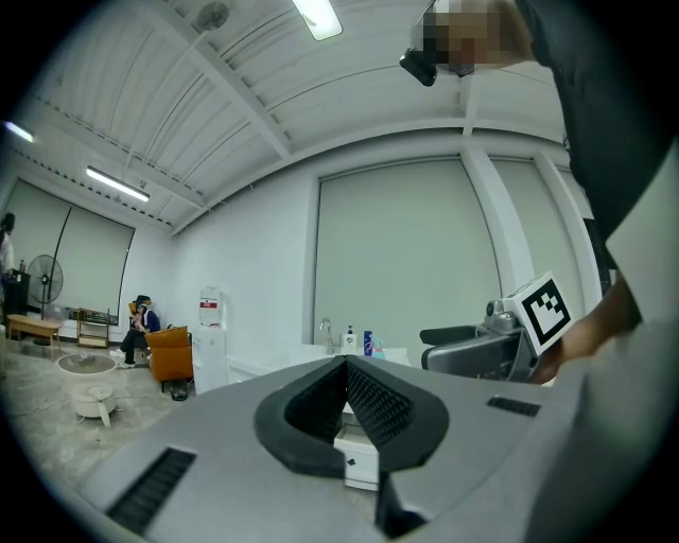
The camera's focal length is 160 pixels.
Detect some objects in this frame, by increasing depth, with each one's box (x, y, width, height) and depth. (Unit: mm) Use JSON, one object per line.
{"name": "blue bottle", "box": [371, 335, 14, 25], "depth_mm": 671}
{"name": "white drawer cabinet", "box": [227, 366, 31, 19], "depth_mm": 708}

